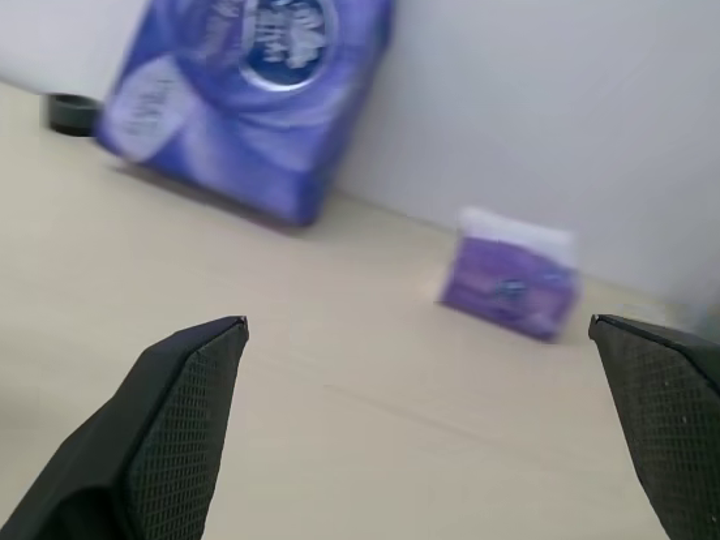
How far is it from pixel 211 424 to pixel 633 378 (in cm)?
7.3

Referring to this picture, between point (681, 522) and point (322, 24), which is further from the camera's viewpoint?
point (322, 24)

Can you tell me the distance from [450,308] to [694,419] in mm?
434

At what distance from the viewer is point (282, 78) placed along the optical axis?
0.527 metres

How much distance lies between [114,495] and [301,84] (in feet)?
1.706

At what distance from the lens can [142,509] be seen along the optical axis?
0.200ft

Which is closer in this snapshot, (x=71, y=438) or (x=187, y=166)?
(x=71, y=438)

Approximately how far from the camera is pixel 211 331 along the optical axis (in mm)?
90

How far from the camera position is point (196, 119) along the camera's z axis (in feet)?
1.723

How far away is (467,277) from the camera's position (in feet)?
1.583

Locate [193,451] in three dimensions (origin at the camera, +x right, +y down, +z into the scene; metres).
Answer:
(-0.024, 0.027, 0.075)

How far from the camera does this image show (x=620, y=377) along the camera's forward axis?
0.307 feet

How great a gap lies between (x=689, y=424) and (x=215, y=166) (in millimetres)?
516

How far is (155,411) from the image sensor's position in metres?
0.066

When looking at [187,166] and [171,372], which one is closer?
[171,372]

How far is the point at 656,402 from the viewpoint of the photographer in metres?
0.081

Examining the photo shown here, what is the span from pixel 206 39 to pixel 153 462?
539 mm

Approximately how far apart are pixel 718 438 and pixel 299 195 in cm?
49.3

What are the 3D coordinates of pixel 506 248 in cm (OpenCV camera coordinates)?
(14.4, -2.1, 50.3)

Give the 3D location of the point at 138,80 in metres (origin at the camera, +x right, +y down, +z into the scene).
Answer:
(-0.223, -0.192, 0.526)

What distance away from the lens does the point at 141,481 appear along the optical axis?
0.200ft
